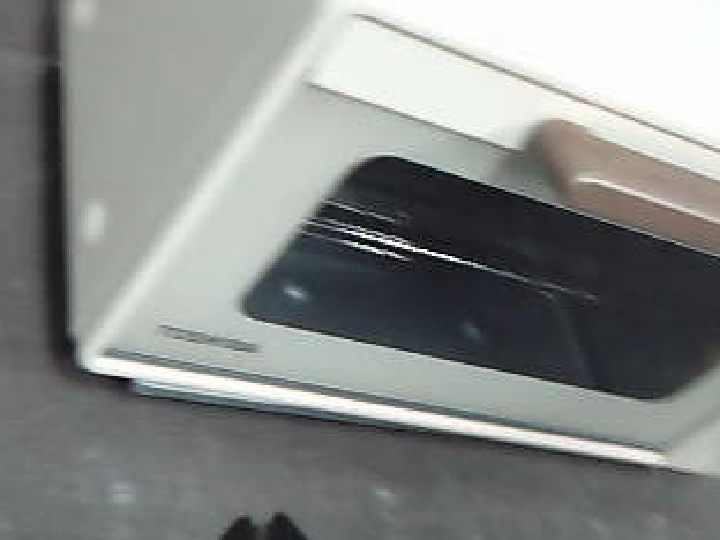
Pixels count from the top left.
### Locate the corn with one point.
can't see any corn

